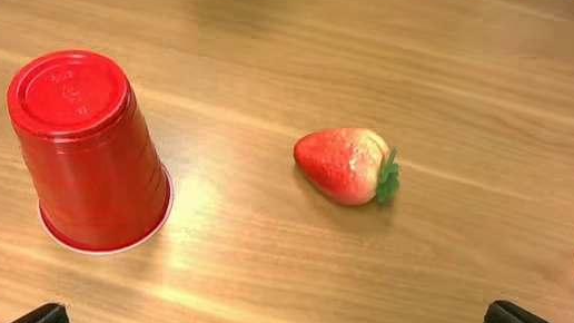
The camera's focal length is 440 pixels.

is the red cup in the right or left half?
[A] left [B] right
A
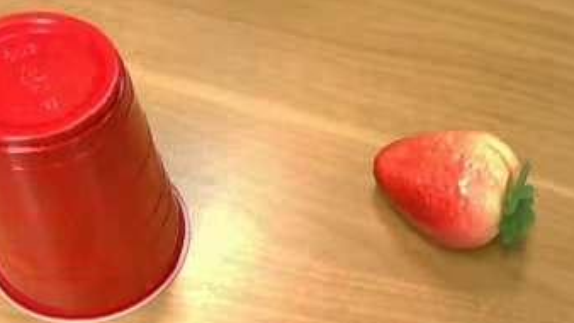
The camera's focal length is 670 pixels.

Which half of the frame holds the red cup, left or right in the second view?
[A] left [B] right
A
